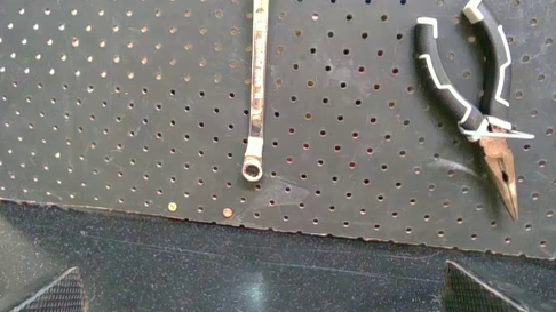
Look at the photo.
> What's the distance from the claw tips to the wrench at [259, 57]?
about 0.225 m
